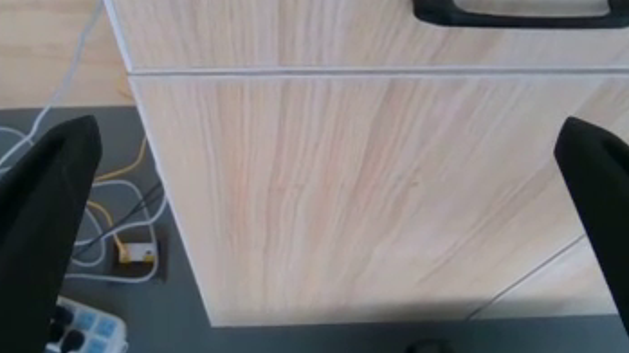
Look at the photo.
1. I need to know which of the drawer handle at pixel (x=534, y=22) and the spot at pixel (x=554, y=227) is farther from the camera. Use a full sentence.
Of the drawer handle at pixel (x=534, y=22) and the spot at pixel (x=554, y=227), the one with the larger depth is the spot at pixel (x=554, y=227).
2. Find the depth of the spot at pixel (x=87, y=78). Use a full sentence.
The distance between the camera and the spot at pixel (x=87, y=78) comes out to 42.1 inches.
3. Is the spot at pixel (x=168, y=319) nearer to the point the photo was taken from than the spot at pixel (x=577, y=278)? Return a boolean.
false
